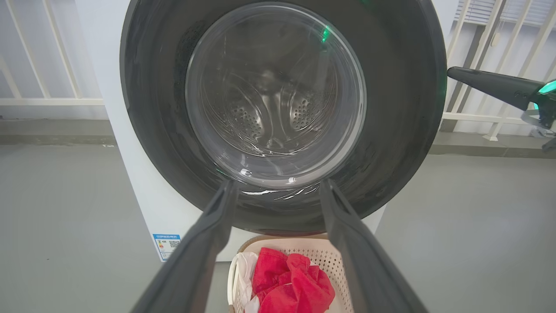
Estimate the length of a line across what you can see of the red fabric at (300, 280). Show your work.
Actual size ≈ 17.8 cm
Endpoints: (252, 280), (329, 280)
Size in the image = 329 - 252 = 77 px
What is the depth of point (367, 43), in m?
0.324
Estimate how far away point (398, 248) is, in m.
0.687
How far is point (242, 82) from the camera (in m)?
0.421
